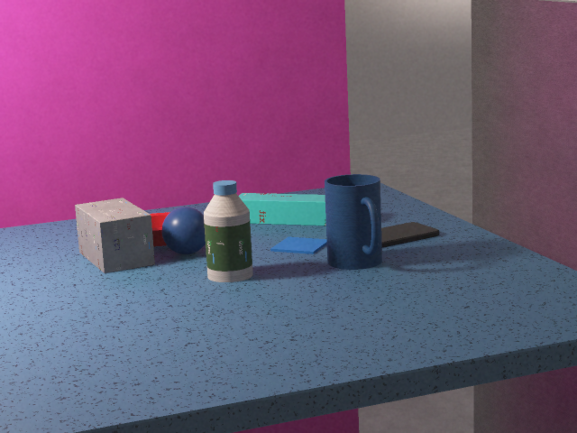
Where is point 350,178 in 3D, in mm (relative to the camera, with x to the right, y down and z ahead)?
(83, -52, 1517)

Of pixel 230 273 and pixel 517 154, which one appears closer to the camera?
pixel 230 273

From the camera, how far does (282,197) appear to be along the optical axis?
173.6 centimetres

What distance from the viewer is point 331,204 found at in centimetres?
146.9

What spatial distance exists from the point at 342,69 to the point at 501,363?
102.0 cm

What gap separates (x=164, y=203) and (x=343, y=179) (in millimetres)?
588

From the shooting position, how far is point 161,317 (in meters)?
1.322

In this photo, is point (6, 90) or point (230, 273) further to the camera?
point (6, 90)

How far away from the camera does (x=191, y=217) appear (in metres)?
1.554

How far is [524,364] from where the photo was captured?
1.174 metres

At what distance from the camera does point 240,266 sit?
1.445 m

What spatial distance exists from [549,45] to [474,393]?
72.9cm

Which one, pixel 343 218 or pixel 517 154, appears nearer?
pixel 343 218

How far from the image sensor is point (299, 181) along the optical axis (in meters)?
2.103

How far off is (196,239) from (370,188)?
262mm

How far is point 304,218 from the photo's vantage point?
67.24 inches

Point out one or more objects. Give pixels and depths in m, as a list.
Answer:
- mug [353,221]: 1.459 m
- box [114,234]: 1.505 m

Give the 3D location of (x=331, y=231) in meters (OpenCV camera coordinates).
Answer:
(0.056, 0.020, 1.480)
